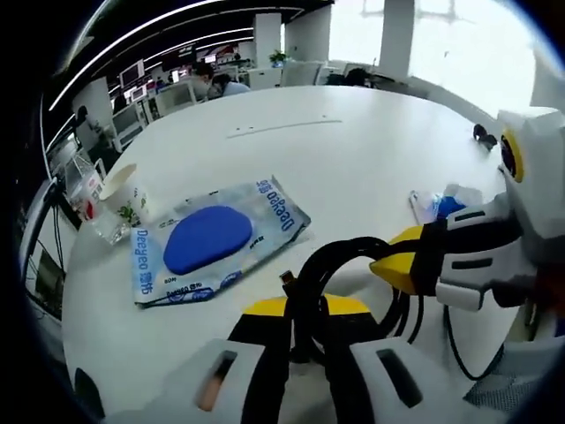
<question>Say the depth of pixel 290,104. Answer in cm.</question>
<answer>About 54.0 cm from the camera.</answer>
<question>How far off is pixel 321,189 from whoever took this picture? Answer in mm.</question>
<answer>I'd say 253 mm.</answer>
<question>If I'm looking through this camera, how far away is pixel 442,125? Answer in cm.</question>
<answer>I'd say 55.3 cm.</answer>
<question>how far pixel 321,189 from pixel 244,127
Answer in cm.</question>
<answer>Around 29.8 cm, point to point.</answer>
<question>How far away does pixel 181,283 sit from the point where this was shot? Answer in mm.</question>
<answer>About 155 mm from the camera.</answer>
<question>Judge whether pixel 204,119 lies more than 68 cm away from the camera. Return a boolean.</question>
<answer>False</answer>
